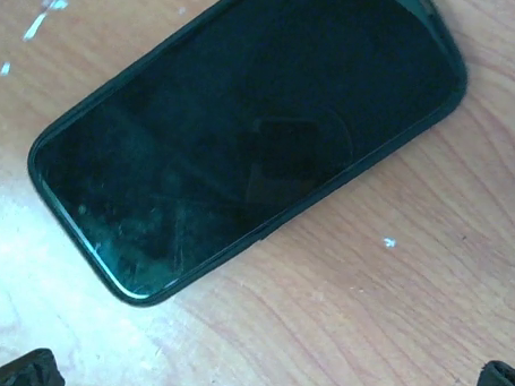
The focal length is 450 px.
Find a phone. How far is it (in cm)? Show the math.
Position in the image: (325, 62)
Endpoints: (188, 25), (309, 205)
Size in pixels = √((309 − 188)² + (205 − 25)²) = 217 px
Physical size ≈ 7.6 cm
Depth = focal length × physical size / size in pixels = 450 × 7.6 / 217 = 15.8 cm
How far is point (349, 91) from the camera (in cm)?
15.4
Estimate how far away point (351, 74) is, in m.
0.153
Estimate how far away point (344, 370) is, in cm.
17.8
